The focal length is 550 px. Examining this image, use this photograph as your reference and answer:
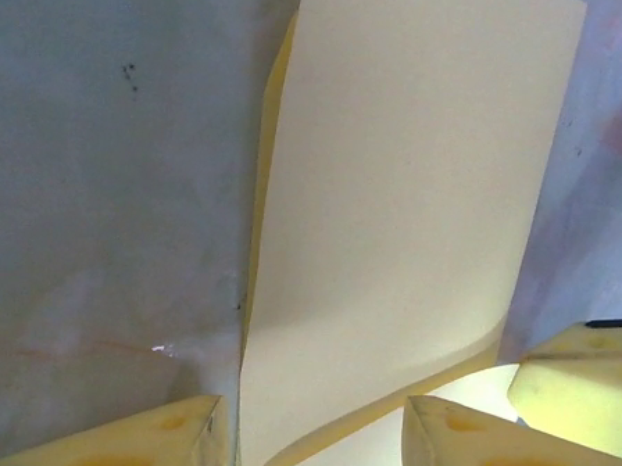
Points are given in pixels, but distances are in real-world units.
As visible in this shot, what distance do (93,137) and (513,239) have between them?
0.130 m

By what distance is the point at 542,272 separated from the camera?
0.624 feet

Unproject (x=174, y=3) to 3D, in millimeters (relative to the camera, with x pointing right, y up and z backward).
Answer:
(-18, 29, -69)

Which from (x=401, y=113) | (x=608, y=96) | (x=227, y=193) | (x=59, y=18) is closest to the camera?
(x=59, y=18)

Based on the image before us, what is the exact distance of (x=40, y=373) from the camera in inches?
2.86

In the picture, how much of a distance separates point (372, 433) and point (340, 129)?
0.268 feet

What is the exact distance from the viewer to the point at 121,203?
73 mm

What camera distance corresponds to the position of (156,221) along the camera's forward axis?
78mm

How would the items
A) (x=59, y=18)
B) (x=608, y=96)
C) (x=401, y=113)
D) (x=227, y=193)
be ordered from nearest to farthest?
(x=59, y=18) < (x=227, y=193) < (x=401, y=113) < (x=608, y=96)

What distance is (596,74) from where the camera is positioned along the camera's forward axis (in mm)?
170

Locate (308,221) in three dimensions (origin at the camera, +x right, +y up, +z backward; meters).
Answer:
(0.000, 0.002, -0.100)

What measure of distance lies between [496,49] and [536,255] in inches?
3.27

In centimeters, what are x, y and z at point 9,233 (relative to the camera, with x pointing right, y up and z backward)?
(-3.6, 0.0, -6.4)

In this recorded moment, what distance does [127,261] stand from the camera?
7.6 centimetres

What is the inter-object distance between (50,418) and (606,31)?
178mm

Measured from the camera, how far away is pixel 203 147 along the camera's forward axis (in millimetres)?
79

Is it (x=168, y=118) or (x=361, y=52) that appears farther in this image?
(x=361, y=52)

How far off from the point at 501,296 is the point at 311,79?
11.0 centimetres

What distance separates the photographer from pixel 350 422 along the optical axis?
0.431 feet

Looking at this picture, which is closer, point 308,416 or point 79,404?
point 79,404

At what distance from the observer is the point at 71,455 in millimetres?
71

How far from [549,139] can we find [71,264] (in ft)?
0.454

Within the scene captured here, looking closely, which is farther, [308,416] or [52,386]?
[308,416]
